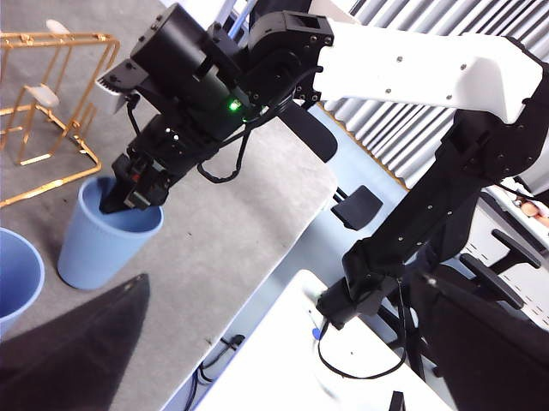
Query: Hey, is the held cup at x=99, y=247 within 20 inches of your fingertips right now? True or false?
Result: true
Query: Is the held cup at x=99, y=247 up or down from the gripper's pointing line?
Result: down
